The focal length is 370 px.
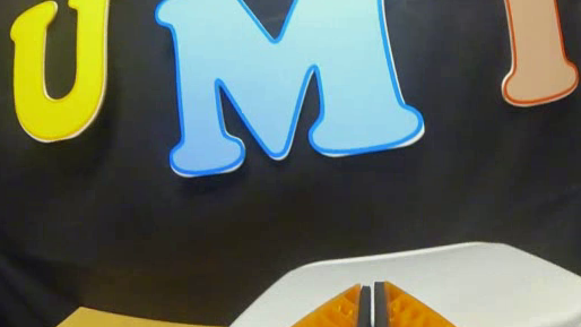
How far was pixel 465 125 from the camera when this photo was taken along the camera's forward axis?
1.413ft

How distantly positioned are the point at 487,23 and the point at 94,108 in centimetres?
59.6

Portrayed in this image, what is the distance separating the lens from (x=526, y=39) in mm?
390

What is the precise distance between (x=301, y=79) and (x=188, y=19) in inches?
7.74

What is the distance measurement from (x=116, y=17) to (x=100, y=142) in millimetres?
223

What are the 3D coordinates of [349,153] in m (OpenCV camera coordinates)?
(0.074, -0.014, 0.444)

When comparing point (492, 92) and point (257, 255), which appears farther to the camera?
point (257, 255)

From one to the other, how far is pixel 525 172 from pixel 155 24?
1.988ft

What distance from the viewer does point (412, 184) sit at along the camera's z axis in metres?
0.460

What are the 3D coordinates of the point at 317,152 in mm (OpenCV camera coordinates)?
(34, -16, 460)

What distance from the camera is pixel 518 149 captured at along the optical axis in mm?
438

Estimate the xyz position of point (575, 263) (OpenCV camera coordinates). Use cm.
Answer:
(49.8, 22.6, 47.7)

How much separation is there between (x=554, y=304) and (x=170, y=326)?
71.8 cm

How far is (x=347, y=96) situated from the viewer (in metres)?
0.430

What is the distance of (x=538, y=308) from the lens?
0.129m

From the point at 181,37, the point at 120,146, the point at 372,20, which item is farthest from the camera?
the point at 120,146

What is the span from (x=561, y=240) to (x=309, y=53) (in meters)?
0.534

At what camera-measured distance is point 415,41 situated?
41.3cm

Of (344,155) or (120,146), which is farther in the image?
(120,146)

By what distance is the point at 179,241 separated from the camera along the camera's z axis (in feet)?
1.814

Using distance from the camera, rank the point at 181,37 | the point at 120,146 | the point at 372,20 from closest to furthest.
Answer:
the point at 372,20 → the point at 181,37 → the point at 120,146

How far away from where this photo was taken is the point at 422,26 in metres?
0.409
